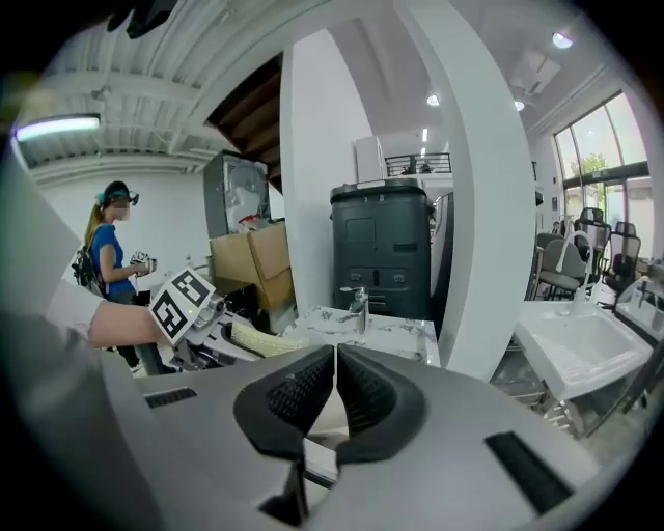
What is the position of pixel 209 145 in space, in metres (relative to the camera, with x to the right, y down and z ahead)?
(-2.051, -1.982, 1.731)

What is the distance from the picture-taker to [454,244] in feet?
1.836

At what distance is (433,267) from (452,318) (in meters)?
0.655

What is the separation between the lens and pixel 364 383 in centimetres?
7.4

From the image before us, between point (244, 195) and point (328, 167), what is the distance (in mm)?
944

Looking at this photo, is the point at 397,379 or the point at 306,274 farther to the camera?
the point at 306,274

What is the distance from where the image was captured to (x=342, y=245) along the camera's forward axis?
34.42 inches

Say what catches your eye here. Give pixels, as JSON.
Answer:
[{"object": "white sink", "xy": [582, 347]}]

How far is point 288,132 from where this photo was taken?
74.6 cm

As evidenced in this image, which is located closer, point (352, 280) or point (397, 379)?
point (397, 379)

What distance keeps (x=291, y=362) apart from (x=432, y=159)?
21.613 feet

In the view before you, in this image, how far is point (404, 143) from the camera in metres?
4.186

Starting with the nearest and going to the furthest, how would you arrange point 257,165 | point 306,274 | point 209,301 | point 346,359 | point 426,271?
point 346,359
point 209,301
point 426,271
point 306,274
point 257,165

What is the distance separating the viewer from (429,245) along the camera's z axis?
750mm

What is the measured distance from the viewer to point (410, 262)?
0.752 metres

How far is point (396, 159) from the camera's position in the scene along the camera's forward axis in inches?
193.50

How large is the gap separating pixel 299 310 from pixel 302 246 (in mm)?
441

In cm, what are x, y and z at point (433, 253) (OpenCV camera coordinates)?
(72.9, -11.1, 107.3)
